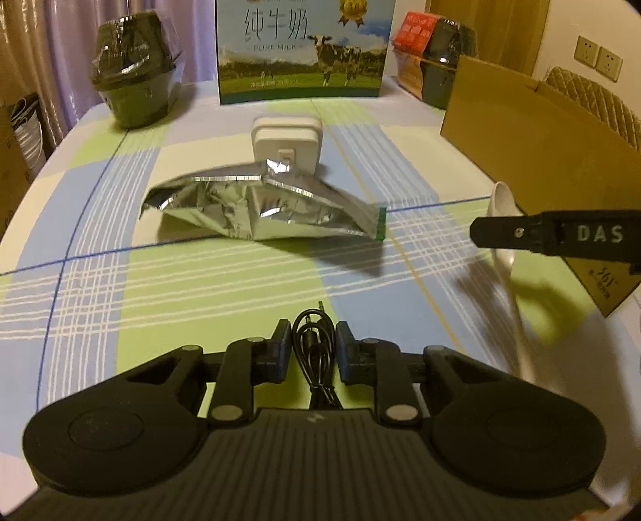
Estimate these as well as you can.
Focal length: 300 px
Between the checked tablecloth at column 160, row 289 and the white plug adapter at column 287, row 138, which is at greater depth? white plug adapter
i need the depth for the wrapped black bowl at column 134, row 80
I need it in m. 0.282
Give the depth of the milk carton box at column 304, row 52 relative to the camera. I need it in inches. 14.7
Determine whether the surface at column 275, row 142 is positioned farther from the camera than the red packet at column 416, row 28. no
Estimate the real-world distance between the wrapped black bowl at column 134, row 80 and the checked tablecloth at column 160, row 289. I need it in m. 0.291
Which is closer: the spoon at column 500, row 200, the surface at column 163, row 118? spoon at column 500, row 200
